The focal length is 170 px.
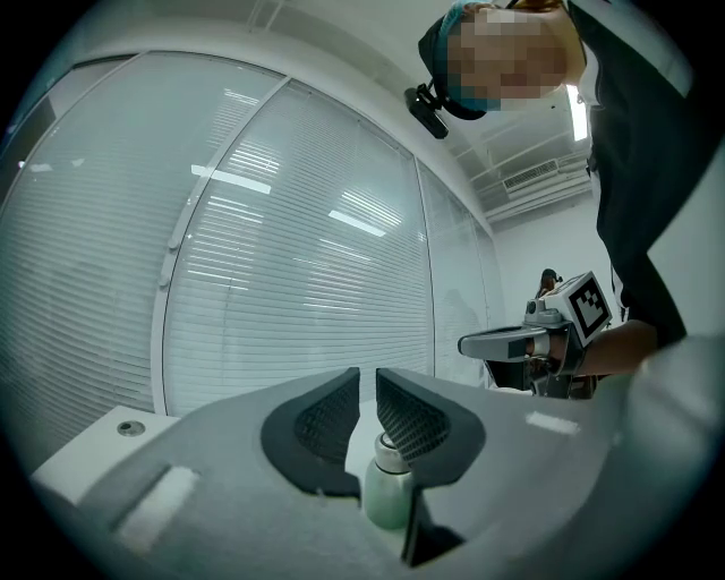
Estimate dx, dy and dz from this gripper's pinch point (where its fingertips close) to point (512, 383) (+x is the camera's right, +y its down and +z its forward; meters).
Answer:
(0.200, 0.082, 0.068)

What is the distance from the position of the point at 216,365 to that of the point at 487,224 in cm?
357.4

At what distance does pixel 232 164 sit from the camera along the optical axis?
0.413 metres

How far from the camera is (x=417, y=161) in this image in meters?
1.240

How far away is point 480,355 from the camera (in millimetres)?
166

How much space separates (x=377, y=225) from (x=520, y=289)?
2839 mm

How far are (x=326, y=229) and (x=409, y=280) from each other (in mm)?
485

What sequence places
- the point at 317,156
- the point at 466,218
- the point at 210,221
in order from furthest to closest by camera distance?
1. the point at 466,218
2. the point at 317,156
3. the point at 210,221

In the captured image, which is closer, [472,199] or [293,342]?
[293,342]

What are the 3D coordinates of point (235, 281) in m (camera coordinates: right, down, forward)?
(-0.357, -0.016, 0.405)

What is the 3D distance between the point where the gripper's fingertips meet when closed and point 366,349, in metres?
0.562

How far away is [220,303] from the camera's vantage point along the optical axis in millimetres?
372

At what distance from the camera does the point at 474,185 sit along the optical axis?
2.490m

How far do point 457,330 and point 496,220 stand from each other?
8.801ft

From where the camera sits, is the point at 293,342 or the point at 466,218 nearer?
the point at 293,342

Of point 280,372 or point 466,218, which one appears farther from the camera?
point 466,218

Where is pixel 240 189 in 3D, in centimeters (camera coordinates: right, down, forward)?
(-39.7, -31.3, 43.3)

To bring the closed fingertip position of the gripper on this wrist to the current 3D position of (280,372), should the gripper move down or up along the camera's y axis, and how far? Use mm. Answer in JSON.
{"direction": "down", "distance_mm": 194}

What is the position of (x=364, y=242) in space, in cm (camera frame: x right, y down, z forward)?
(-0.3, -19.2, 72.3)

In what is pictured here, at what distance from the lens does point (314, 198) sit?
23.85 inches

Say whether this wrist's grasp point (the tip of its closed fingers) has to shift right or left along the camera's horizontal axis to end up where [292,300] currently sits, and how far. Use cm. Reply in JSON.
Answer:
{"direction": "left", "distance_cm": 23.0}

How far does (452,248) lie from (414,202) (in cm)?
50.9

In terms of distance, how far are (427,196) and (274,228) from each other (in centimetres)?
116.7

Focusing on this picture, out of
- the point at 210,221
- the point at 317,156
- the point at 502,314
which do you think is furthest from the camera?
the point at 502,314

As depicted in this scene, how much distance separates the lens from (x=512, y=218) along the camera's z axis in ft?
8.089

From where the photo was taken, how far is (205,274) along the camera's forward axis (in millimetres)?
356

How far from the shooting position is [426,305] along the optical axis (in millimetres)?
923
